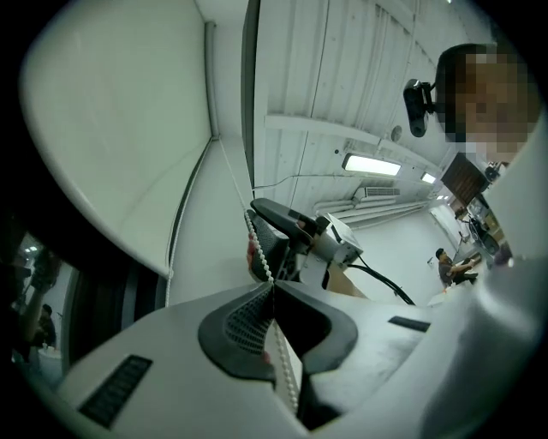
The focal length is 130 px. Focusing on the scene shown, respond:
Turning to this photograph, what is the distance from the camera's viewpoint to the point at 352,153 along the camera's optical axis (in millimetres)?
1181

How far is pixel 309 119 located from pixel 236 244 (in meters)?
1.18

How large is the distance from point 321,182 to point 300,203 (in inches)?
18.67

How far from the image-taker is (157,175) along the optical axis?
8.23 inches

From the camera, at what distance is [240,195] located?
0.40 metres

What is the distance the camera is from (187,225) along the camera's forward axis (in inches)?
12.37

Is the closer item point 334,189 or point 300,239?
point 300,239

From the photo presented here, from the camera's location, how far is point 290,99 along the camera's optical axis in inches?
36.06

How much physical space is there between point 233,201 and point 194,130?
0.37 metres

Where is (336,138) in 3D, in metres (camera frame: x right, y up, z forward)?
(0.736, 0.960, 1.304)

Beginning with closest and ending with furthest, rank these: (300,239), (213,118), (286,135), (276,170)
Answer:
(300,239)
(213,118)
(286,135)
(276,170)

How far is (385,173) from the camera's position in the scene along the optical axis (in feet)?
4.76

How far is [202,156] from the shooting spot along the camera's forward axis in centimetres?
54.5

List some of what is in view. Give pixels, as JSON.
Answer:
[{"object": "bead chain", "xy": [259, 253]}]

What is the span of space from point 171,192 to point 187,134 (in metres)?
0.25

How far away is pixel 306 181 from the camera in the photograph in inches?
67.86

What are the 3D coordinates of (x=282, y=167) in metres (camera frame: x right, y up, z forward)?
(0.105, 0.614, 1.475)

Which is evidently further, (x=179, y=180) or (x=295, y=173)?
(x=295, y=173)
